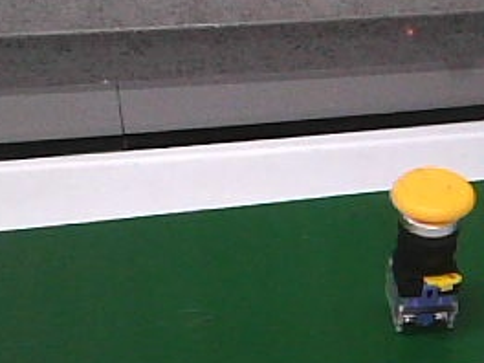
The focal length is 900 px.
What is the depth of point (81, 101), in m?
0.644
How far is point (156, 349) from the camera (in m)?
0.429
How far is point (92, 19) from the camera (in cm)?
61.6
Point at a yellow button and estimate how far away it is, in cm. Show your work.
Position in the image: (431, 195)
Opposite edges: (391, 196), (475, 196)
Size in pixels = 475 - 391 = 84 px
Real size ≈ 3.9 cm
Depth = focal length · real size / size in pixels = 900 · 3.9 / 84 = 41.8 cm
